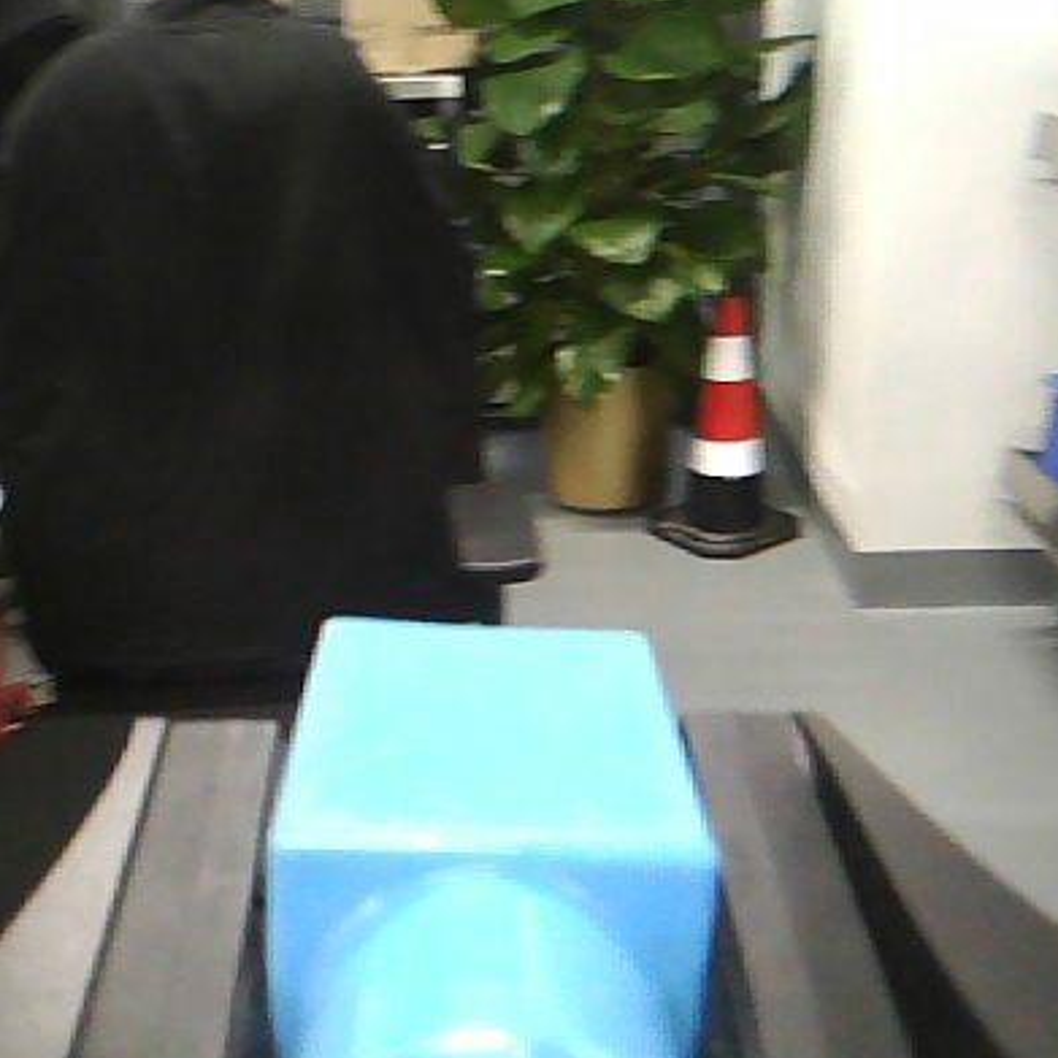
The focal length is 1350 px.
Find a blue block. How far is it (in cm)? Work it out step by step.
Location: (491, 845)
Edge pixels: (269, 882), (718, 882)
Apparent size = 718 - 269 = 449 px
Real size ≈ 2.9 cm
Depth = focal length × real size / apparent size = 1350 × 2.9 / 449 = 8.7 cm
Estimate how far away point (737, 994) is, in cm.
8.4
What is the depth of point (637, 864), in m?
0.088
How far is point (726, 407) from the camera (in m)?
2.512
